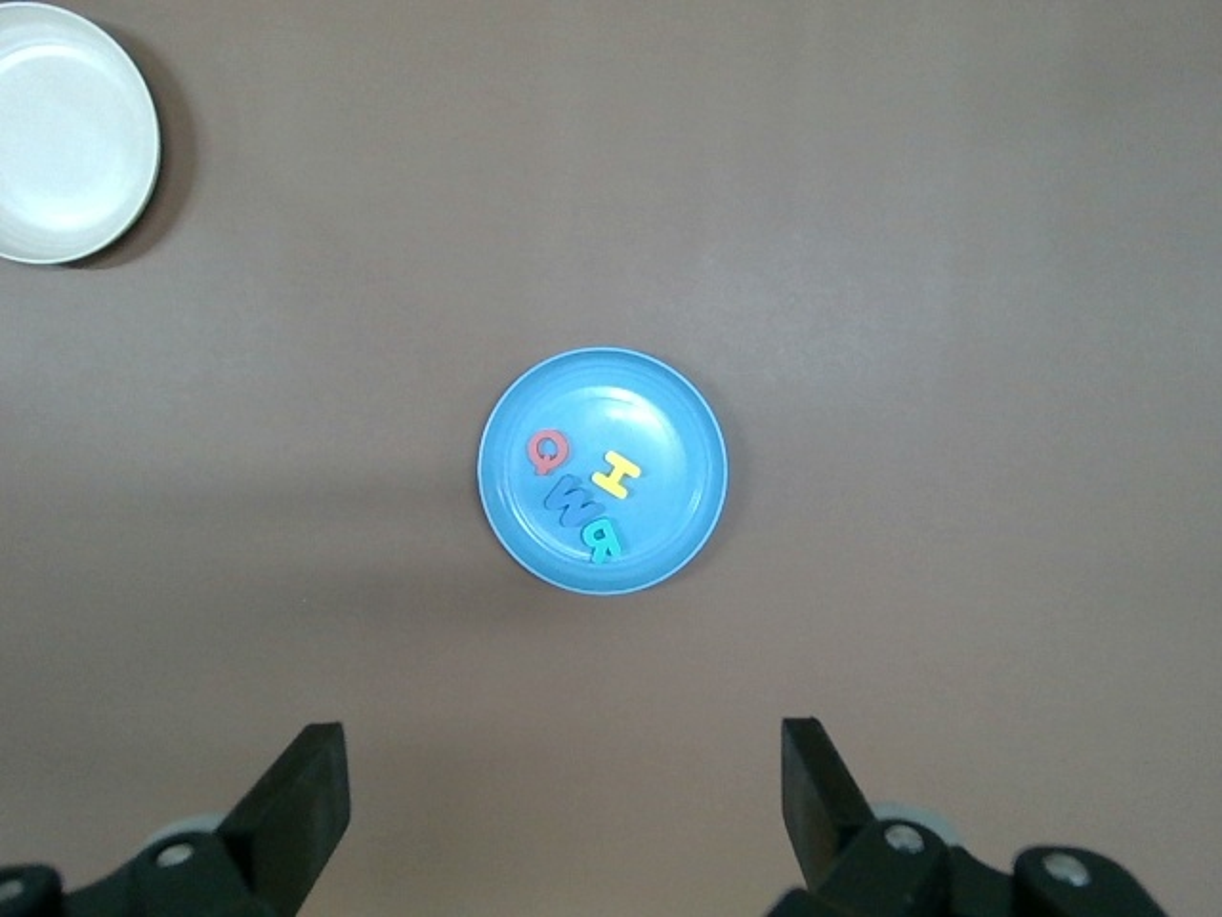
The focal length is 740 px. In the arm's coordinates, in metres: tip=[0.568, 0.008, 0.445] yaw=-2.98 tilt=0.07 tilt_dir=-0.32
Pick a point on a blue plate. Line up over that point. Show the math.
Blue plate: at (604, 472)
Going straight down, the gripper lands at: (631, 489)
Gap right in the image: about -0.023 m
Gap up in the image: about 0.015 m
Image right, in the arm's axes = (cos(yaw), sin(yaw)) = (cos(-2.98), sin(-2.98)) = (-0.987, -0.161)
Image up, in the arm's axes = (-sin(yaw), cos(yaw)) = (0.161, -0.987)
Move = gap right * image right + gap up * image up = -0.023 * (-0.987, -0.161) + 0.015 * (0.161, -0.987) = (0.025, -0.011) m
New position = tip + move = (0.568, 0.008) + (0.025, -0.011) = (0.593, -0.003) m
Distance to move = sqrt(0.025^2 + (-0.011)^2) = 0.027 m
Lined up to begin with (within 0.02 m)? 0.027 >= 0.02, so no
